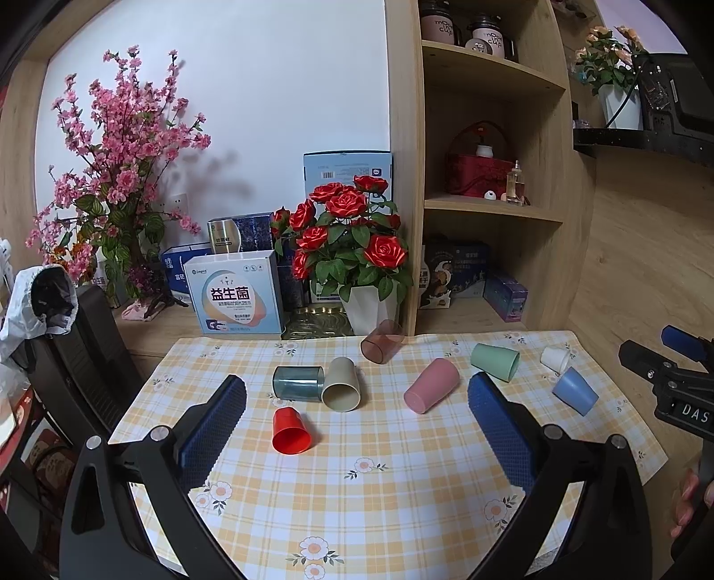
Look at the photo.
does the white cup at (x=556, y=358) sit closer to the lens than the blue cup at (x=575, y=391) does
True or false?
False.
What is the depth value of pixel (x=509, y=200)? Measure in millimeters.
641 millimeters.
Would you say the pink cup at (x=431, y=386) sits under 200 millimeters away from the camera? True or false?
False.
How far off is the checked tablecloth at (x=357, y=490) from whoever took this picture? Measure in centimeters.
34.4 centimeters.
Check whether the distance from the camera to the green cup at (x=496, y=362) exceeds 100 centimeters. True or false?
False.
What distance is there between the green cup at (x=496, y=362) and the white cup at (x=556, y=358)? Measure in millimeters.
184 millimeters.
